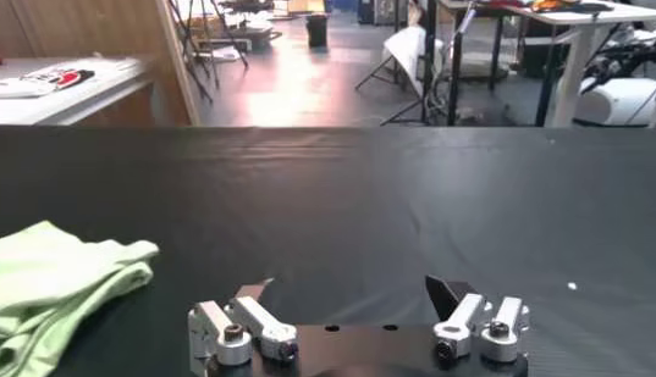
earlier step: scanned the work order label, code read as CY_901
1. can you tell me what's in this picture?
a two-jawed gripper over a dark covered table with a crumpled light green cloth on the left, and a cluttered workspace with tables and tripod-like stands behind it.
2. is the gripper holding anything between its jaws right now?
no, there's nothing between the jaws.
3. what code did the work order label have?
it was CY_901
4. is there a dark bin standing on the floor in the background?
yes, there's a dark bin on the floor at the back.
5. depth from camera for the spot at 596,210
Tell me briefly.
Its depth is about 39.2 cm.
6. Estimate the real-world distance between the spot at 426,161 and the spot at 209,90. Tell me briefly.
Estimated: 357.2 cm.
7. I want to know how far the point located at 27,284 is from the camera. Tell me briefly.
Maybe 30.0 cm.
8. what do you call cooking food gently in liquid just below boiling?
simmering
